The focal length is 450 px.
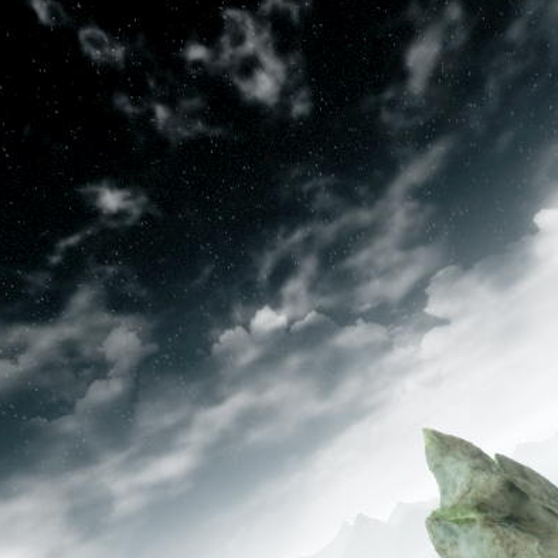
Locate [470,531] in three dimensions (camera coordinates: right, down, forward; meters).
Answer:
(16.63, 21.50, 36.94)

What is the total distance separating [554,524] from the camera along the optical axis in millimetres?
35149

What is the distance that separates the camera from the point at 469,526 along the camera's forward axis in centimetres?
3725

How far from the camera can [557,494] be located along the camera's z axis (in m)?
46.1

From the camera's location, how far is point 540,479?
4712 centimetres

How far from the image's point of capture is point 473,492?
38.5 meters

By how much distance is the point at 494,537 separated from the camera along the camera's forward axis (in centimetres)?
3568

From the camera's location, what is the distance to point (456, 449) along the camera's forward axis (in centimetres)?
4356

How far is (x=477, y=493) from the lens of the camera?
125ft

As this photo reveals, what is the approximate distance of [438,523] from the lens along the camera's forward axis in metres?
39.1
